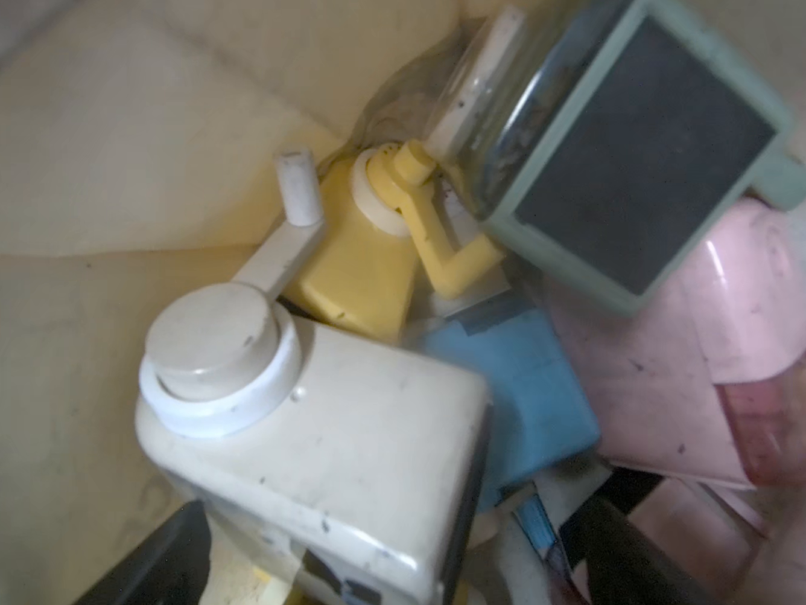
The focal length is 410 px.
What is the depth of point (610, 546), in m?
0.083
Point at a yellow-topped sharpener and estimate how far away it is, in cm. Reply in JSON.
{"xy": [387, 237], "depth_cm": 13.9}
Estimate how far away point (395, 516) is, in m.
0.075
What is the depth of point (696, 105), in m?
0.084
